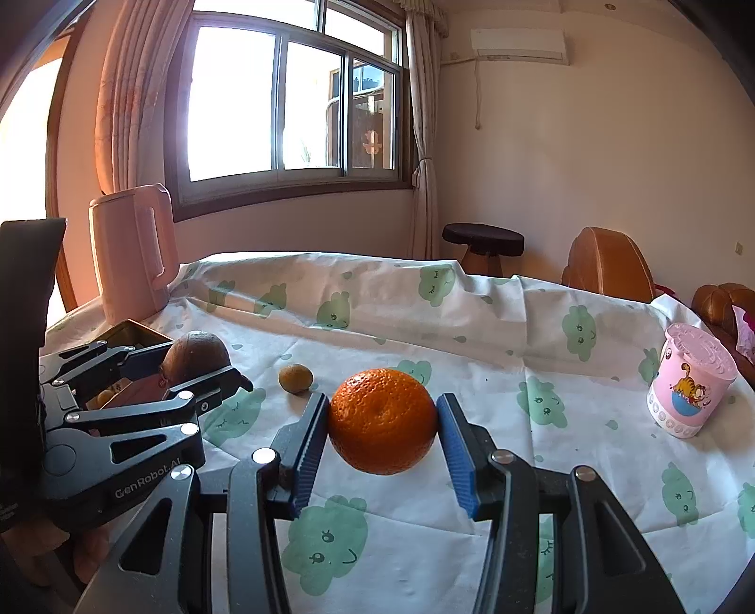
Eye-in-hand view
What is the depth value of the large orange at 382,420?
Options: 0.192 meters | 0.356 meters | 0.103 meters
0.103 meters
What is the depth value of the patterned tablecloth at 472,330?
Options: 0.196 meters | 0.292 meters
0.292 meters
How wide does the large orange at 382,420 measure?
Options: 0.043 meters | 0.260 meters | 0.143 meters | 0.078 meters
0.043 meters
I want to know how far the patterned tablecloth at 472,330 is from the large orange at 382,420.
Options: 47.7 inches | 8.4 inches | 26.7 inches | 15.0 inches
8.4 inches
